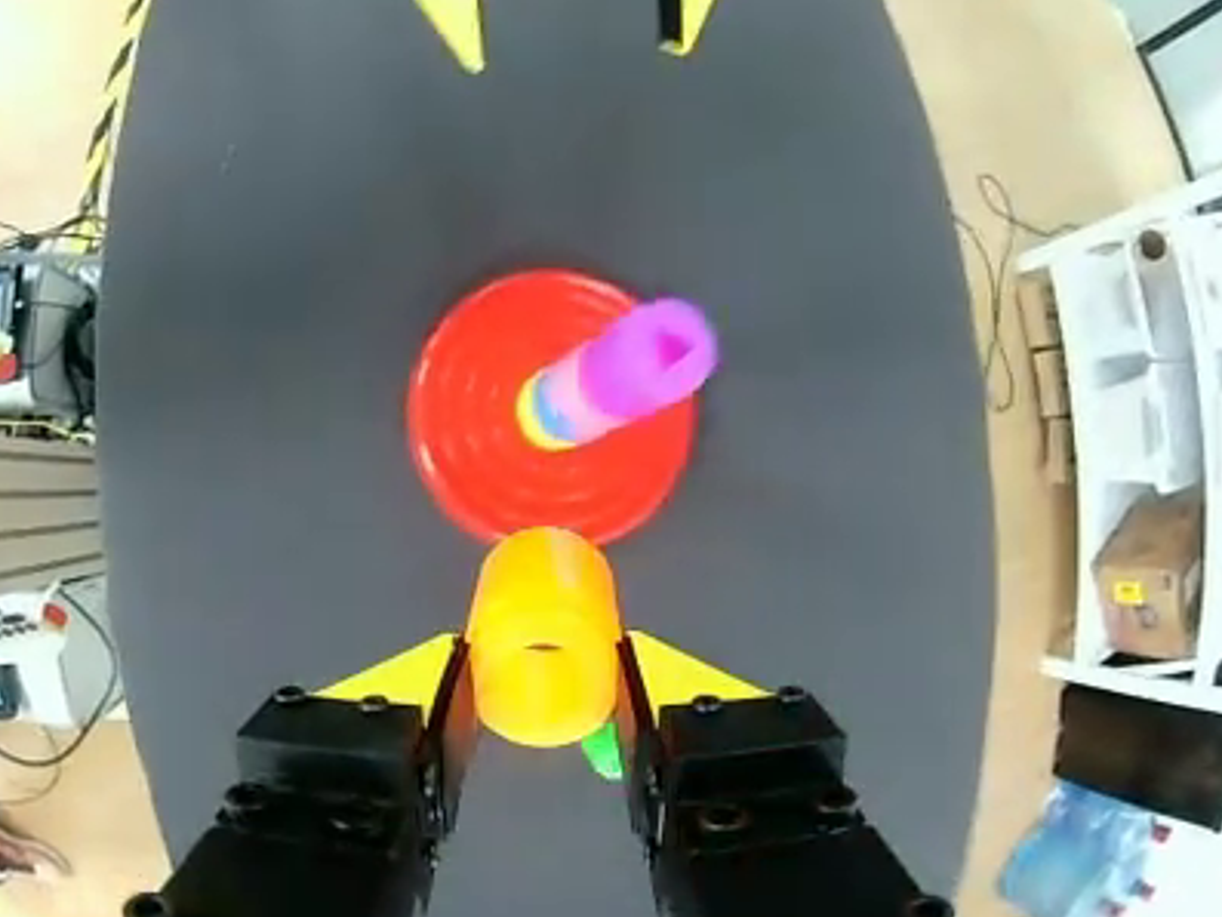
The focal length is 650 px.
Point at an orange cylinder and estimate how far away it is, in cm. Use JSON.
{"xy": [540, 610], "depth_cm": 10.0}
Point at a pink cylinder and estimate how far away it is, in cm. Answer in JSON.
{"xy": [651, 358], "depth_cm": 20.1}
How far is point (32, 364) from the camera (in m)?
0.711
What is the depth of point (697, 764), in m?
0.068
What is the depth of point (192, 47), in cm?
37.6
